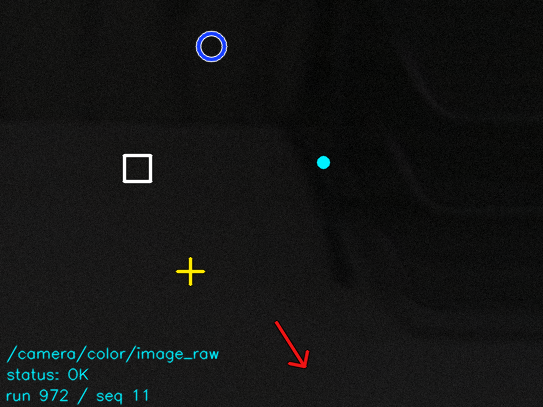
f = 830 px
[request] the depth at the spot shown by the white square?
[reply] 723mm
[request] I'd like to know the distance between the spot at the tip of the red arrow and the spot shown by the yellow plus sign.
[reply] 121mm
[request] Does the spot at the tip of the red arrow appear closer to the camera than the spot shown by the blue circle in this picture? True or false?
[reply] true
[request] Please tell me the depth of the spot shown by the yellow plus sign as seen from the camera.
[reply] 591mm
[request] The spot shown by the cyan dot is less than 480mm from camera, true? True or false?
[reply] false
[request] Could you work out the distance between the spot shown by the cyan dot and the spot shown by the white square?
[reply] 166mm
